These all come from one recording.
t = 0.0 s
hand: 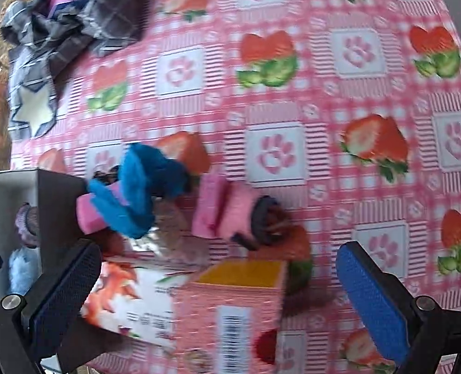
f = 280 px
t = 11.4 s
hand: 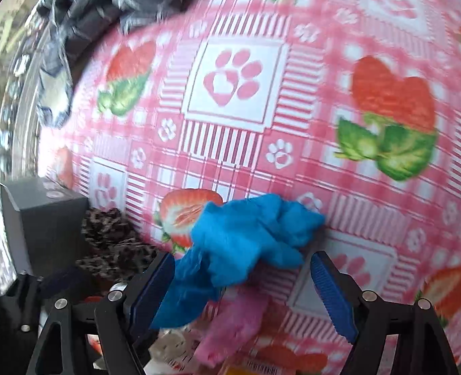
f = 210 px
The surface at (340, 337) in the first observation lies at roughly 292 mm from the camera.
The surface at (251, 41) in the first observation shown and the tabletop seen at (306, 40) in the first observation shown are 74 mm apart.
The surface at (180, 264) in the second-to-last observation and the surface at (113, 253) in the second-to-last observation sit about 102 mm from each other.
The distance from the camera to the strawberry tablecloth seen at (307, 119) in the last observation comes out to 125 mm.
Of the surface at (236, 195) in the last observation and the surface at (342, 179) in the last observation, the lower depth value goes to the surface at (342, 179) in the last observation.
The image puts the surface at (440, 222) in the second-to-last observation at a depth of 274 mm.
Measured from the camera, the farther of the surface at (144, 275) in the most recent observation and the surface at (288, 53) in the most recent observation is the surface at (288, 53) in the most recent observation.
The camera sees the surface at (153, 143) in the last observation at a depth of 167 mm.
